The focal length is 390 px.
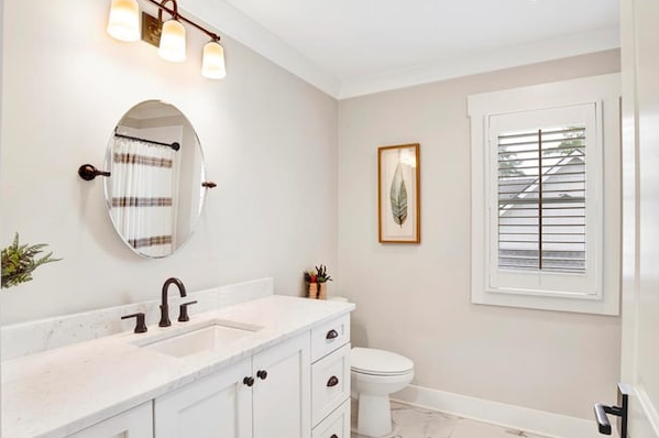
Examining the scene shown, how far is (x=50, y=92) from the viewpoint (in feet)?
4.51

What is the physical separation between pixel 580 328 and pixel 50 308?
282cm

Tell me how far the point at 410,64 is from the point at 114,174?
2.20 metres

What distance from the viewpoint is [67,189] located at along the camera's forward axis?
1425 mm

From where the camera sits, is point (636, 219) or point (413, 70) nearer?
point (636, 219)

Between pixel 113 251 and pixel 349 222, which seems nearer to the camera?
pixel 113 251

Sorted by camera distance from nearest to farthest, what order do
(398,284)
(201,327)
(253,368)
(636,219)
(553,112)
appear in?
(636,219) < (253,368) < (201,327) < (553,112) < (398,284)

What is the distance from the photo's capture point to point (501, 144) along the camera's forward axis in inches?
107

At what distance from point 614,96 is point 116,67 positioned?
107 inches

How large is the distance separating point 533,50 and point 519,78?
185 millimetres

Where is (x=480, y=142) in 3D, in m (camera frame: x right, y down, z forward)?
(1.06, -0.54, 2.77)

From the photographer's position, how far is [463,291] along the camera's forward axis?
2.82 meters

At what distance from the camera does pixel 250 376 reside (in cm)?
140

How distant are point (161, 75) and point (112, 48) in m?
0.24

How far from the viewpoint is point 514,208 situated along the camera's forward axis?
266 cm

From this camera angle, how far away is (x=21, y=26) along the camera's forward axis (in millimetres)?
1294

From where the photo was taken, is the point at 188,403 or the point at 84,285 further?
the point at 84,285

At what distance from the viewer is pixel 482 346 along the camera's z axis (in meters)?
2.76

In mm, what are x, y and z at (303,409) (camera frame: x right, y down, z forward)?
(-117, 841, 1723)

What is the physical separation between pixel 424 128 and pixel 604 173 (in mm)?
1184

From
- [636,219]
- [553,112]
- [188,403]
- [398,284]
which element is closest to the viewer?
[636,219]

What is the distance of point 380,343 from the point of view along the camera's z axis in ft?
10.2

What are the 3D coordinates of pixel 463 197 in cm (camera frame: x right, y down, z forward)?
(96, -15, 283)
